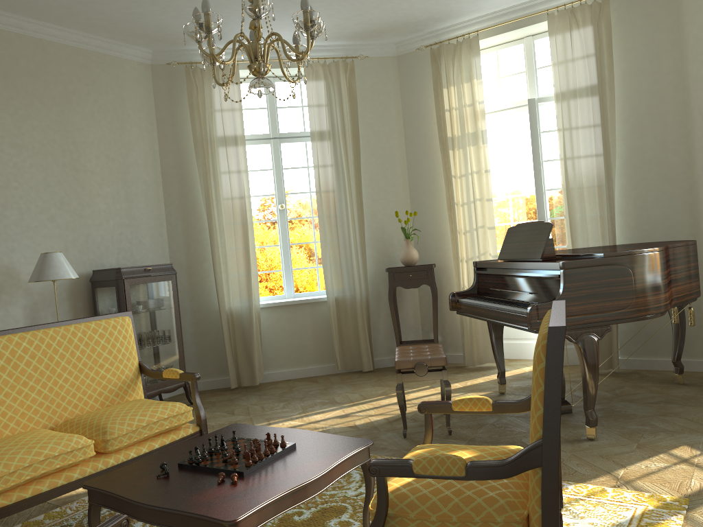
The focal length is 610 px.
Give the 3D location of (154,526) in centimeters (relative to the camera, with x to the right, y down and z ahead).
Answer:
(-102, 137, 317)

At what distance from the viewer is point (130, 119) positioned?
6.16 meters

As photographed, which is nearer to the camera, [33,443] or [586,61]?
[33,443]

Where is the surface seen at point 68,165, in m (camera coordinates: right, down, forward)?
(-2.60, -0.90, 5.59)

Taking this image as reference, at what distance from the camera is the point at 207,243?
21.4 feet

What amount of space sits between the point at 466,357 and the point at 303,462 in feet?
13.6

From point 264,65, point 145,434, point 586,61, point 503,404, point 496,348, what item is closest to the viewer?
point 503,404

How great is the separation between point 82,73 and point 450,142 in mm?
3686

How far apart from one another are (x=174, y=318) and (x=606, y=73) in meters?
4.58

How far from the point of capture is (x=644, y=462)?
11.3 ft

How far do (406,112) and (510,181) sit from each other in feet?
4.57

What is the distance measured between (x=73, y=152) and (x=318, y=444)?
4221mm

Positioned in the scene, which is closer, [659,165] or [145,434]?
[145,434]

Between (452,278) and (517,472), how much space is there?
5031 mm

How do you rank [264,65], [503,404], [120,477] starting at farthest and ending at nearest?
[264,65] → [120,477] → [503,404]

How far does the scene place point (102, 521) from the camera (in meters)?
3.30

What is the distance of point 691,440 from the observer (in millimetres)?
3715

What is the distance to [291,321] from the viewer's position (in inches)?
263

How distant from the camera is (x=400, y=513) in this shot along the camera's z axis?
6.19ft

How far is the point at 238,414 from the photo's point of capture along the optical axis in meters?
5.34

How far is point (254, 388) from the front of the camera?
640cm

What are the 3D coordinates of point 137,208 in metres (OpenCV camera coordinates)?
(-2.17, -0.56, 6.17)

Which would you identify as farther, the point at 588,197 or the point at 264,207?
the point at 264,207
